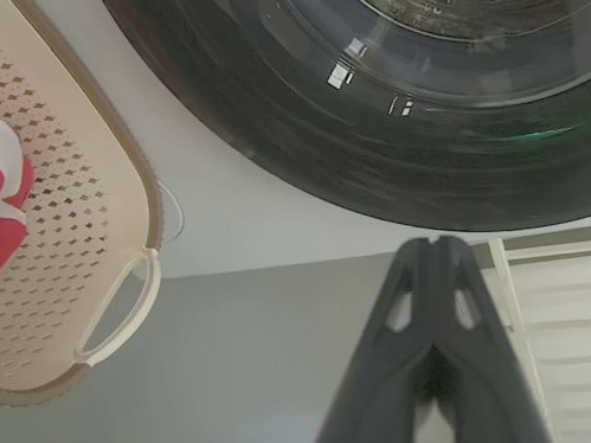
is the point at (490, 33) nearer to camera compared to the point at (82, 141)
yes
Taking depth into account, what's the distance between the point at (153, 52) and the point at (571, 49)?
28.4 centimetres
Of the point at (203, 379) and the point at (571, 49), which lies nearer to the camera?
the point at (571, 49)
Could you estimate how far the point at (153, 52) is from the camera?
41.0 centimetres
